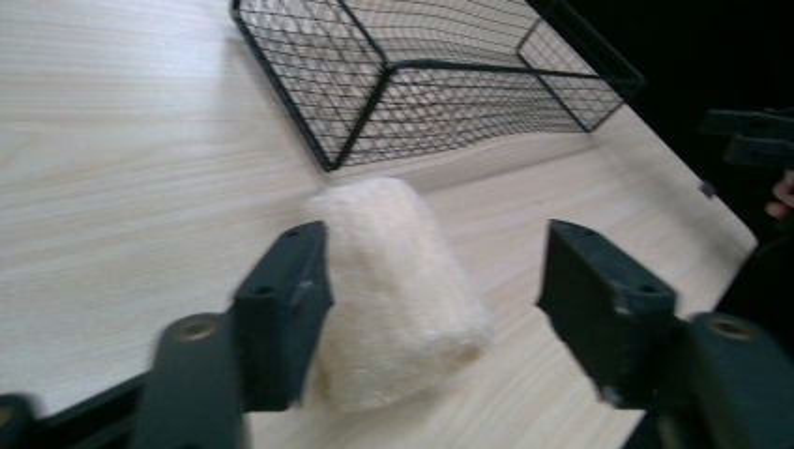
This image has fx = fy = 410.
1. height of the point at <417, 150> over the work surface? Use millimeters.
0 mm
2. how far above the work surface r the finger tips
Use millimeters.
89 mm
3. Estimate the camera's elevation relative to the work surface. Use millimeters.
168 mm
